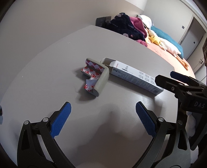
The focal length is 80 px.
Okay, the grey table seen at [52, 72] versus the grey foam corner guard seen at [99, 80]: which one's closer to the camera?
grey foam corner guard
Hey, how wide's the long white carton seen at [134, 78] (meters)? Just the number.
0.034
